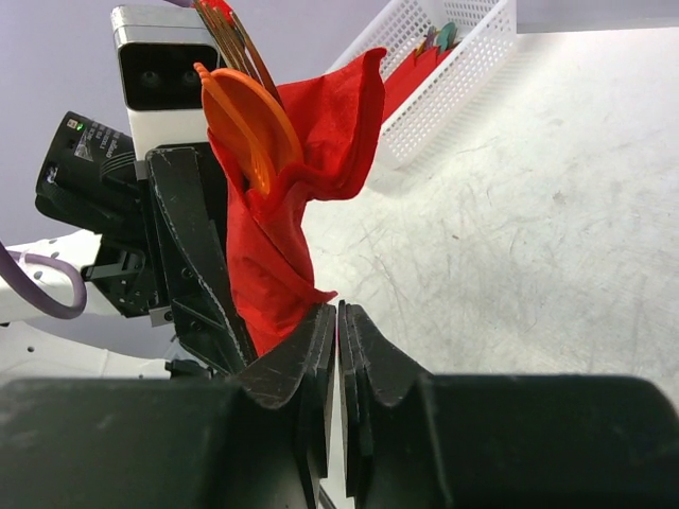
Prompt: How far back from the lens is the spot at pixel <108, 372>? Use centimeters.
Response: 47.5 cm

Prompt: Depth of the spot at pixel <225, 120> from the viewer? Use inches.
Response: 5.0 in

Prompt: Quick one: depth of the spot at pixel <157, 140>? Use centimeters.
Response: 19.5 cm

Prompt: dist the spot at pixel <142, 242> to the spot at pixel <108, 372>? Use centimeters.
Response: 26.8 cm

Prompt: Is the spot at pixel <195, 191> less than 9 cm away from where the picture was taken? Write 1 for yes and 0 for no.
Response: 0

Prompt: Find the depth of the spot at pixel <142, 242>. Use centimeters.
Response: 28.9 cm

